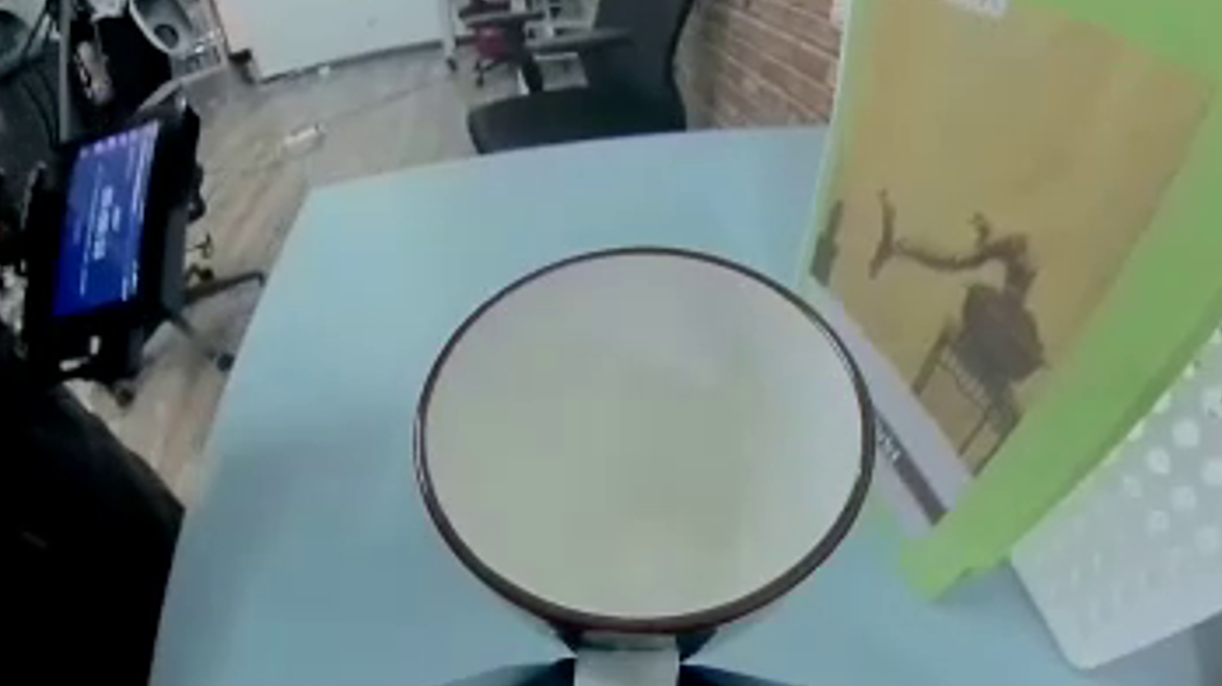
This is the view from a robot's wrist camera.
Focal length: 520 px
Question: Ignore everything else; how wide is the cup located at x=642, y=428 in centimetres?
Answer: 8.3

Question: What's the z-distance of the booklet located at x=1062, y=204 from the camera in centimetres?
Answer: 11.1

Question: I want to know how far the cup located at x=642, y=428 is from the camera. (Unit: centimetres)
Answer: 9.5

